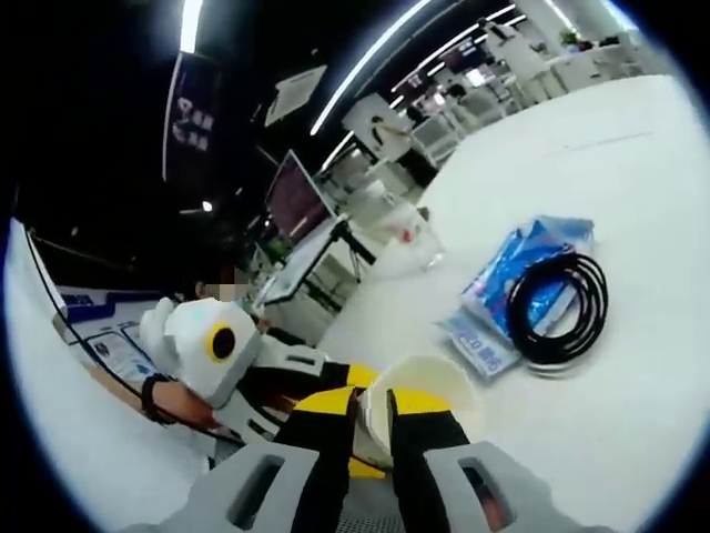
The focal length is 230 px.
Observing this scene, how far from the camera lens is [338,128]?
4.265 m

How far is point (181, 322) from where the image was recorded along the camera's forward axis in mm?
125

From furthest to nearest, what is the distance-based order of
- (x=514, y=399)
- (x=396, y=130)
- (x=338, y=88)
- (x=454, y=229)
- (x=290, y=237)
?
(x=338, y=88)
(x=396, y=130)
(x=290, y=237)
(x=454, y=229)
(x=514, y=399)

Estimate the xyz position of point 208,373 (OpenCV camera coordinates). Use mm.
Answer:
(-107, 66, 124)

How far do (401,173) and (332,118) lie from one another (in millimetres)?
2161

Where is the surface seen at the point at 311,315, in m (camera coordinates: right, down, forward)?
(-0.410, 0.299, 1.726)

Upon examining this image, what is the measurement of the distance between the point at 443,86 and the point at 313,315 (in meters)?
3.413

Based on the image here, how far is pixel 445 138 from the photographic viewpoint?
92.82 inches

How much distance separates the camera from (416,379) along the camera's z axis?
114 millimetres

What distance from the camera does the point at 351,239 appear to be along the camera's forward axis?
2.606 ft

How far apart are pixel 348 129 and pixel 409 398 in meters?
5.205

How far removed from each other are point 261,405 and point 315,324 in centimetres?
158.2

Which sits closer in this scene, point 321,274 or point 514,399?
point 514,399

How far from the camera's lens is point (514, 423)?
0.142 metres

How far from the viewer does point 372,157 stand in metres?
4.360

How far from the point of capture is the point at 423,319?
0.340m

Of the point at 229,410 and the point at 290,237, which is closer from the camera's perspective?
the point at 229,410

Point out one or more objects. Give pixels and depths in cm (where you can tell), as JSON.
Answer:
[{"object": "paper cup", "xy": [427, 389]}, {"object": "blue packet", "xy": [516, 278], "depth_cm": 21.6}]
